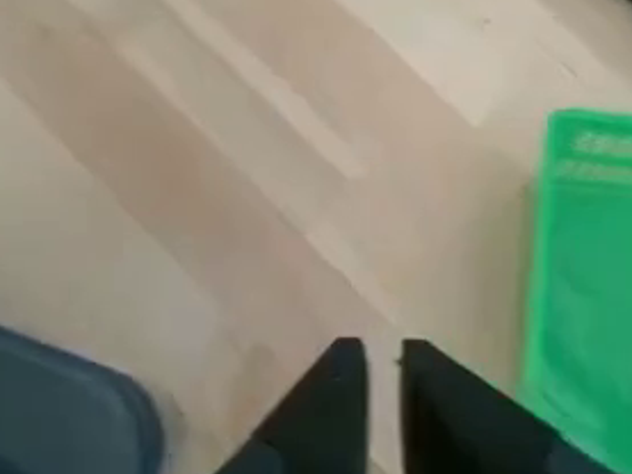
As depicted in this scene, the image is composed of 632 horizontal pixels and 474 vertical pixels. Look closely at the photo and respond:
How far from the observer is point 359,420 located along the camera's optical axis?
0.074 meters

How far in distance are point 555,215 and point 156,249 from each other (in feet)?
0.604

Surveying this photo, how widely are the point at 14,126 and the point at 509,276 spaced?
243 millimetres

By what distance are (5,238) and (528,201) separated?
242mm

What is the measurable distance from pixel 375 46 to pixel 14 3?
181mm

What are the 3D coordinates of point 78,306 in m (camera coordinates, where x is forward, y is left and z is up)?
(0.334, 0.107, -0.031)

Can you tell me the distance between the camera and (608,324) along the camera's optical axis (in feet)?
1.077

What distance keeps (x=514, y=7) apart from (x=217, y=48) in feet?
0.483

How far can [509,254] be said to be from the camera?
33.6cm

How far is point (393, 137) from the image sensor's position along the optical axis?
351mm

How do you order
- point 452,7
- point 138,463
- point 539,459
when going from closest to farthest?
point 539,459 < point 138,463 < point 452,7

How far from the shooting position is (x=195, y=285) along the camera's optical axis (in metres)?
0.335

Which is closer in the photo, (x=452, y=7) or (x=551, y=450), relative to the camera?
(x=551, y=450)

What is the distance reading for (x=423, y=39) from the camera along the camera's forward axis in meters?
0.362

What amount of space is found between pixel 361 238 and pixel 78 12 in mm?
180

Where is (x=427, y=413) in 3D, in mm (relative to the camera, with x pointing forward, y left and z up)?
(86, -13, -21)

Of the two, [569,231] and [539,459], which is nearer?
[539,459]

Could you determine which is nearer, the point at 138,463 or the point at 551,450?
the point at 551,450

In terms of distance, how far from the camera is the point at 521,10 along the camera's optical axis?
1.198 ft

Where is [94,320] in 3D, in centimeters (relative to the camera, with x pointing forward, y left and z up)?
(33.2, 9.9, -3.8)

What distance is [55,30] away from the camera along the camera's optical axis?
0.365 metres

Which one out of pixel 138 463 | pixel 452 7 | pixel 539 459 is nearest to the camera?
pixel 539 459

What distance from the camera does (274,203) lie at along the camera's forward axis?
34.4 centimetres
